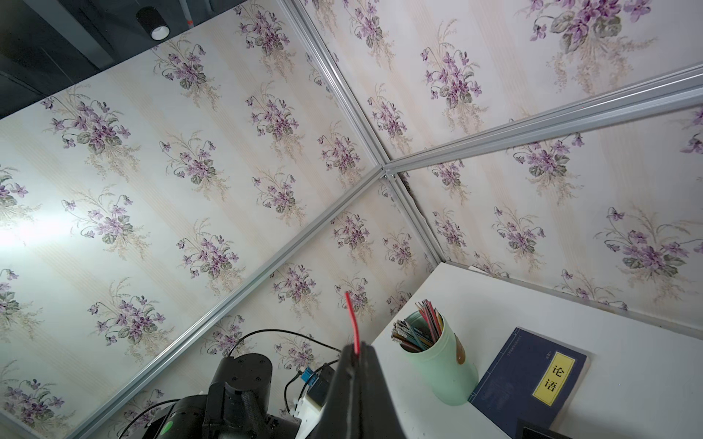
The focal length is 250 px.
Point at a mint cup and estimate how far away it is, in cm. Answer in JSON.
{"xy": [450, 374], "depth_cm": 47.7}
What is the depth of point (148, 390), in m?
0.600
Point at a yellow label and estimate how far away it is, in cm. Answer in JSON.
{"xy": [555, 377], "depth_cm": 43.5}
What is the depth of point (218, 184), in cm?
64.1
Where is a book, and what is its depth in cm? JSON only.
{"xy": [533, 375], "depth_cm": 45.8}
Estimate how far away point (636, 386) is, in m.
0.378
